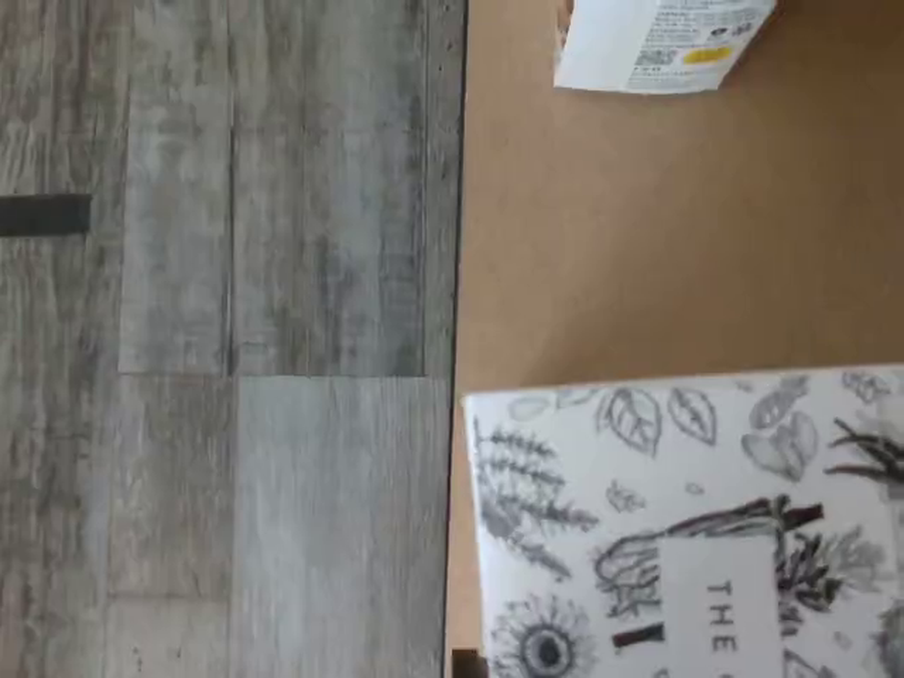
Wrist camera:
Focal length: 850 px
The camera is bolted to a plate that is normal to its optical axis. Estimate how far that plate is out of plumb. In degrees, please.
85°
